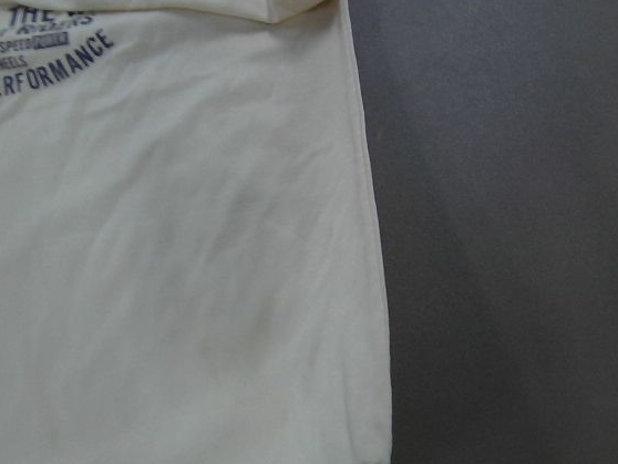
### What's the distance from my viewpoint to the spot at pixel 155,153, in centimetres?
The depth is 25.6cm.

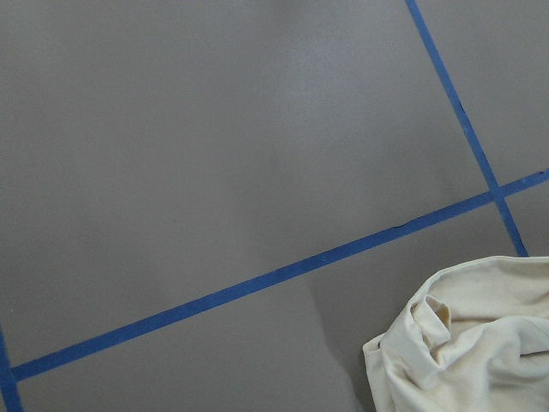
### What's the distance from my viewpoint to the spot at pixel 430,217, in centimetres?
The depth is 33.1cm.

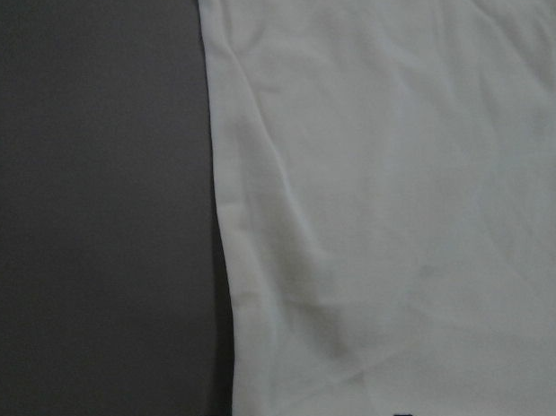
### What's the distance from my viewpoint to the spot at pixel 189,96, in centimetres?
The depth is 14.7cm.

